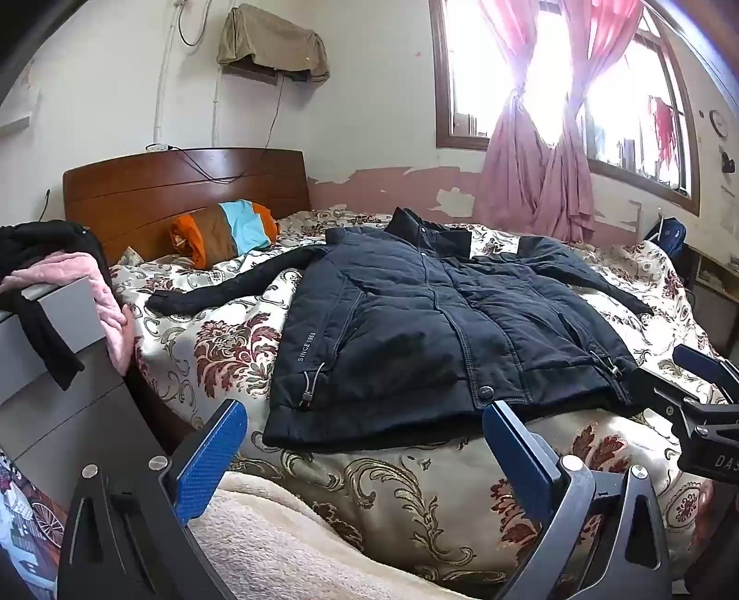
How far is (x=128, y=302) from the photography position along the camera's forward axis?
1.600 feet

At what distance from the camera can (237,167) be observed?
1163mm

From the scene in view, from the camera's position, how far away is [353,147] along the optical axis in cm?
151.6

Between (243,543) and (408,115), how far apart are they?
5.869 ft

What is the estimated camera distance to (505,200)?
1.240 meters

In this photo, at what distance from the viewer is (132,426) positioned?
464 millimetres

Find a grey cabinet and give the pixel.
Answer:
(74, 319)

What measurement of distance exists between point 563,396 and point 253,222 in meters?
1.244

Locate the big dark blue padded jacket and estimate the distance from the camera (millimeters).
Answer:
(416, 319), 336 millimeters

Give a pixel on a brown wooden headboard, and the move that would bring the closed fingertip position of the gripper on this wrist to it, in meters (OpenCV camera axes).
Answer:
(185, 189), offset (-0.752, -0.589, 0.810)

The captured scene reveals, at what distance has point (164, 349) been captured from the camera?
388 mm

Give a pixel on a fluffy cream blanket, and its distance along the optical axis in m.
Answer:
[259, 540], 0.127 m

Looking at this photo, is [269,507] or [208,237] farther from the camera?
[208,237]

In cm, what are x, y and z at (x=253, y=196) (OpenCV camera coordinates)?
(-56.8, -64.0, 129.4)

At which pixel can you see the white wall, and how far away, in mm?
[370,93], 1310 mm

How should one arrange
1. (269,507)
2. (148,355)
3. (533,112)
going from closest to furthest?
(269,507) < (148,355) < (533,112)

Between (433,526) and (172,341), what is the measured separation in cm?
44.6

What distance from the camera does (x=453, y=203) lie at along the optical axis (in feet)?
4.672

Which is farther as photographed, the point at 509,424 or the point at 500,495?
the point at 500,495

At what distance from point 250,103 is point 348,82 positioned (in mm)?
630

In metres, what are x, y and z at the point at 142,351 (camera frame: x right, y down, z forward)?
(-0.403, 0.055, 0.402)

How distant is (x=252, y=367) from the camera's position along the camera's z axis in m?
0.339
